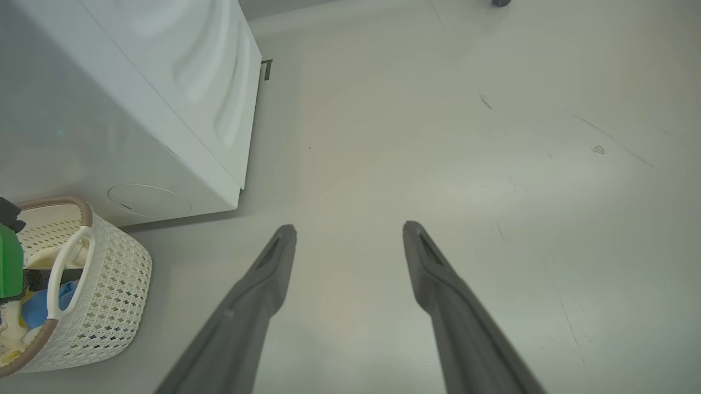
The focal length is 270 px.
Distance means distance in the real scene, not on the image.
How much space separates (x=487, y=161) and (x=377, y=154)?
18.7 cm

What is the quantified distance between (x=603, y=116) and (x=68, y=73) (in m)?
0.73

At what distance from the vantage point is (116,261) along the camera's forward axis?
370mm

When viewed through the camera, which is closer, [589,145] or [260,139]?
[589,145]

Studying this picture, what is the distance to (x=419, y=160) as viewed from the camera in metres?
0.48

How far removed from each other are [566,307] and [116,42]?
1.911ft

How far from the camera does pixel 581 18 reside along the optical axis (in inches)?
23.38

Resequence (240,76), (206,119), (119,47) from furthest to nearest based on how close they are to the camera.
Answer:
(240,76), (206,119), (119,47)

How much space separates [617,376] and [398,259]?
0.917ft

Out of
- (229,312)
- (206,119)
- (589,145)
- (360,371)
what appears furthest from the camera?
(589,145)

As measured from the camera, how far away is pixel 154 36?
30.4cm

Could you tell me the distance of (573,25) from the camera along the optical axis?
1.920 feet

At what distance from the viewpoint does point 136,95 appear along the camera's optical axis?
272 mm

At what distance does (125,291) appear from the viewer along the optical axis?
37.7 cm

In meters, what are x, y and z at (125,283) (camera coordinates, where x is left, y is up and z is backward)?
(0.325, -0.126, -0.378)

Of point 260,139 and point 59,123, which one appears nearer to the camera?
point 59,123

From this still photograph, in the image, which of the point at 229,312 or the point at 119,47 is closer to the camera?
the point at 229,312

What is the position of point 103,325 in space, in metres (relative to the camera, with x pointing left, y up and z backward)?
(0.325, -0.169, -0.338)

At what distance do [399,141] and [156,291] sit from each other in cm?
48.6

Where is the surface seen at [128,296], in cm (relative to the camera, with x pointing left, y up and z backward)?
(32.4, -14.5, -38.1)

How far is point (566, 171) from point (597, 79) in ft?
0.79

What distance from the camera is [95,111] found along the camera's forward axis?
0.25 metres

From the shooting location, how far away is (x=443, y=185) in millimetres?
446
